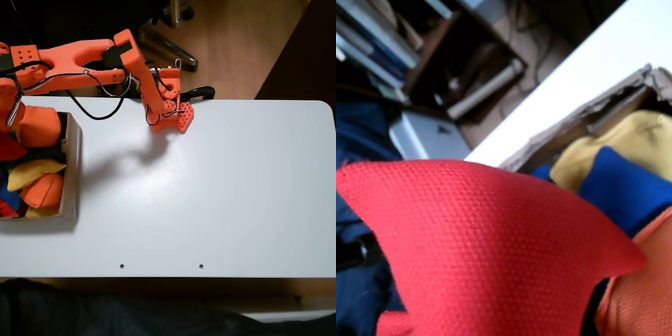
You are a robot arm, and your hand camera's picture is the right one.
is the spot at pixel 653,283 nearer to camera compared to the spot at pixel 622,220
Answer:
Yes
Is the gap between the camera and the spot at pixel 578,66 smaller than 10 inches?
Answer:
Yes
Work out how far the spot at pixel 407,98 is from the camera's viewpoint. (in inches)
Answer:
I'd say 24.3 inches.
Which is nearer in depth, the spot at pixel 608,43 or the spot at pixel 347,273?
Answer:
The spot at pixel 608,43 is closest.
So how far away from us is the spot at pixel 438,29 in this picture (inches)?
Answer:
Estimated at 21.1 inches.
